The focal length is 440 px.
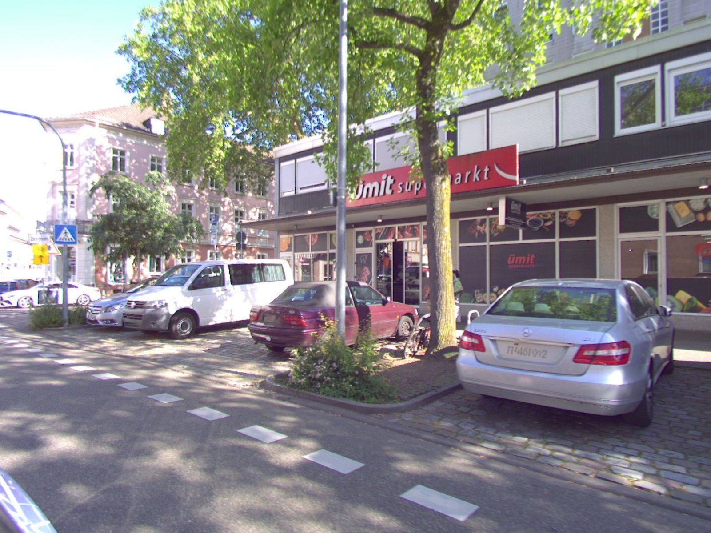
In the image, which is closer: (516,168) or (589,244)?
(516,168)

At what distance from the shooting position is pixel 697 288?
1048 centimetres

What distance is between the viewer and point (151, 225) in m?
15.6

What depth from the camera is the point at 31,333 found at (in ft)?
39.5

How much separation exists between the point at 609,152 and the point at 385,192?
6.22 metres

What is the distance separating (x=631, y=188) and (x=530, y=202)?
256 cm

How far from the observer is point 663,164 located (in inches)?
359

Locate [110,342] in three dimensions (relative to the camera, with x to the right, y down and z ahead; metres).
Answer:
(-5.75, 1.73, 10.41)

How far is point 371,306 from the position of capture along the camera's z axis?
589 cm

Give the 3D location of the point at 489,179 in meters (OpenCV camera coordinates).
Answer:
(3.53, -2.23, 11.63)

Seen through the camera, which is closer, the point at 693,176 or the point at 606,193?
the point at 693,176

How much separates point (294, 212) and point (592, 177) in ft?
42.0

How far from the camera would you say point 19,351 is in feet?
29.6

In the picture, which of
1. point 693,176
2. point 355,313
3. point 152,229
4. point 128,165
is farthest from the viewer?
point 128,165

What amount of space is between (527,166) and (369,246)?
21.1ft

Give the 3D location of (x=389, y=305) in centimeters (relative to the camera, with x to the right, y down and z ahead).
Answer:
(75, 82, 960)

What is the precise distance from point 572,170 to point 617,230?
1991 mm

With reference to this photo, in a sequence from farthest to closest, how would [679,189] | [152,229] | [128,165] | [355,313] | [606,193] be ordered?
[128,165] > [152,229] > [606,193] > [679,189] > [355,313]

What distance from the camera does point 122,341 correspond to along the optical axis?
34.0ft

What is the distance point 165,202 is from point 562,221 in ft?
46.8

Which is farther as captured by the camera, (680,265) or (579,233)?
(579,233)

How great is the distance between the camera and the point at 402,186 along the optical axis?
1341 cm

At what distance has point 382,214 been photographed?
15.7 m
